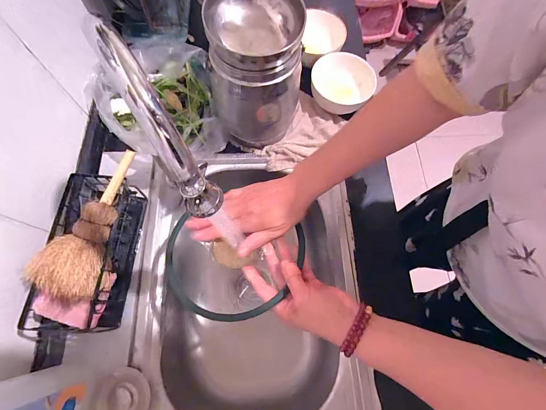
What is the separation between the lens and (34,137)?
0.522 metres

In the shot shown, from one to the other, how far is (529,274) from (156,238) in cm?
55.0

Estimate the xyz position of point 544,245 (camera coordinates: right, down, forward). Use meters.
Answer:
(0.262, 0.039, 0.272)

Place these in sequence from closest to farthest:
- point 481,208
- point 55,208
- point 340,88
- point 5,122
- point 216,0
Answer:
point 481,208
point 216,0
point 5,122
point 55,208
point 340,88

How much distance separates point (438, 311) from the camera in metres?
0.703

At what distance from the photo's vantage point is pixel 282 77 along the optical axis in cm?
44.5

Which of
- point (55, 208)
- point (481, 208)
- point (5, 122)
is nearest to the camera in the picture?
point (481, 208)

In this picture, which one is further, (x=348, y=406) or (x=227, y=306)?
(x=227, y=306)

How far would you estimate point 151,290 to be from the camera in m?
0.505

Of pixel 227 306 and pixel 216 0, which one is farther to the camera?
pixel 227 306

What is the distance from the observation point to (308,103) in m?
0.660

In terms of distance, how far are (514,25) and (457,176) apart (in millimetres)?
341

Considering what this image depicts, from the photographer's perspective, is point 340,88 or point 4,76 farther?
point 340,88

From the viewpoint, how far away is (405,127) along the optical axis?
0.378m

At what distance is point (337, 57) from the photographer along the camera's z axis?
2.098 ft

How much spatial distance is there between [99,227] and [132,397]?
0.886ft

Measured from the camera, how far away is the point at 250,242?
39.3 cm

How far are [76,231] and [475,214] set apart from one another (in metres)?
0.572

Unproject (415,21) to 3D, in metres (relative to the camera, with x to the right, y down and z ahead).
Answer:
(0.882, -1.138, 1.746)

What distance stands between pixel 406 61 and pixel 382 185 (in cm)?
147.3

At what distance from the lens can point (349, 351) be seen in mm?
322

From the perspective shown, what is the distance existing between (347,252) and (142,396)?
427 millimetres

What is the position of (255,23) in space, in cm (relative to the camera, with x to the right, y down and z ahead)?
(-2.7, -28.8, 44.7)
